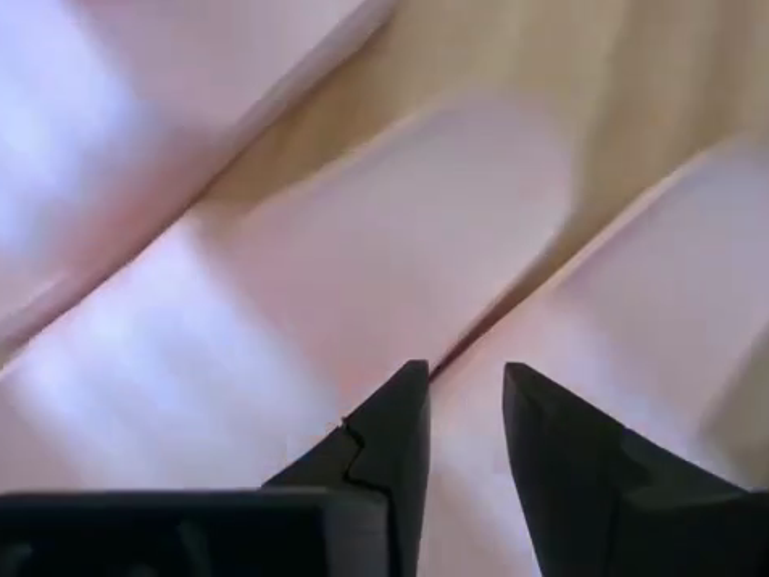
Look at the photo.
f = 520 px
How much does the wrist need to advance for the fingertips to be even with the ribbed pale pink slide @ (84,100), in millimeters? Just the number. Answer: 127
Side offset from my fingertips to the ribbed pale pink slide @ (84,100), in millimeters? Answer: left: 147
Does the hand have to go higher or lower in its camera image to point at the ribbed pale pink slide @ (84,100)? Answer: up
